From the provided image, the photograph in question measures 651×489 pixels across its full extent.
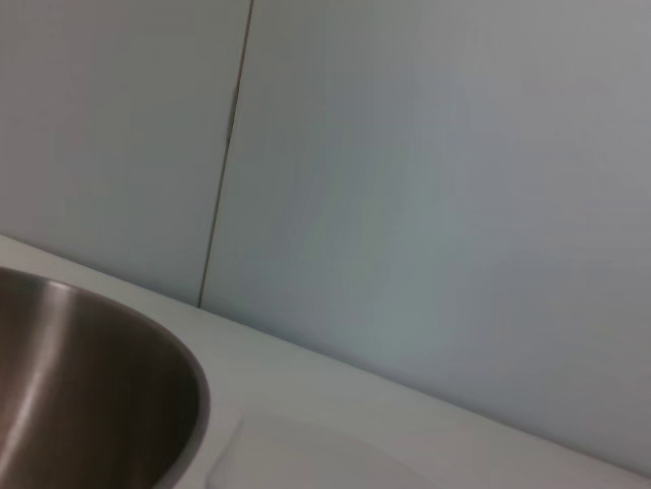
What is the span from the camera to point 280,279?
570 mm

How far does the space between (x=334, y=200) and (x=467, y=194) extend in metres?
0.118

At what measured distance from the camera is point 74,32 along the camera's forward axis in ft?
2.078

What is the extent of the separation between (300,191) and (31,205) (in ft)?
1.066

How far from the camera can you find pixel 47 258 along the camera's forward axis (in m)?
0.664

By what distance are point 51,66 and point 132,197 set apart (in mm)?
165

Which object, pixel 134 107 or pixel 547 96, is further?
pixel 134 107

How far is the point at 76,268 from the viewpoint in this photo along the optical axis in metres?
0.656

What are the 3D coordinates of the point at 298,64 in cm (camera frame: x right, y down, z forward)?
(-3.0, -15.9, 54.4)

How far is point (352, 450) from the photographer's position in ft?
1.247

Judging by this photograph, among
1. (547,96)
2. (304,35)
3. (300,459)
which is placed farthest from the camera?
(304,35)

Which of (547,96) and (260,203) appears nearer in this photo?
(547,96)

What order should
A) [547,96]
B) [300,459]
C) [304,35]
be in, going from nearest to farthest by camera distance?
[300,459]
[547,96]
[304,35]

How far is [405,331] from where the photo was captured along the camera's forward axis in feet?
1.685

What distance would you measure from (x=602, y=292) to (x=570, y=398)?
0.082 m

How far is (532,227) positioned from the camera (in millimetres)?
459

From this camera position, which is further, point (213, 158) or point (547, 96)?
point (213, 158)

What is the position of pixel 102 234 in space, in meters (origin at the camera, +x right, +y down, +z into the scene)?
(-0.241, -0.012, 0.649)

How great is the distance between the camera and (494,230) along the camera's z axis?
47.2 centimetres

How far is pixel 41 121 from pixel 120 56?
0.122 meters

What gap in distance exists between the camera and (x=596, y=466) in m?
0.430

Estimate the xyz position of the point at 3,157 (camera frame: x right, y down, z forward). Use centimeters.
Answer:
(-36.2, -9.7, 68.5)

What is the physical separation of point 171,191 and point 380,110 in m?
0.231
